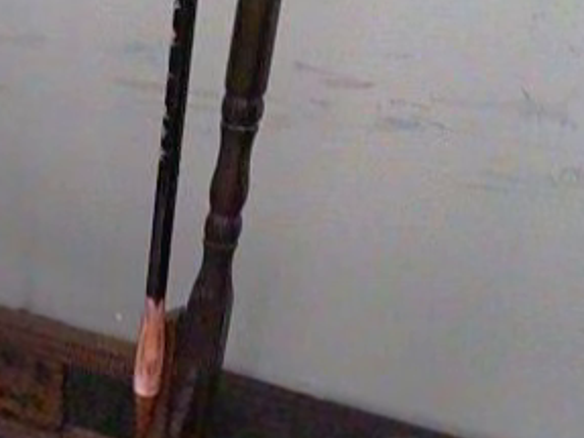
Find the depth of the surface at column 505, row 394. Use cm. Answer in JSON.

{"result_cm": 44.5}

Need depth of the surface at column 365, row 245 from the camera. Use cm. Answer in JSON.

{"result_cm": 43.2}

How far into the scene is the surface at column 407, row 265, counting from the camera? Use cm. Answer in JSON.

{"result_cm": 43.1}

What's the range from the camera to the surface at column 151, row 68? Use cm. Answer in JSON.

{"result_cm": 42.3}

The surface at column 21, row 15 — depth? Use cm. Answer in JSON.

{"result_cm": 42.9}

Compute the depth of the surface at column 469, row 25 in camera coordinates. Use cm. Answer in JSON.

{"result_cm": 38.2}

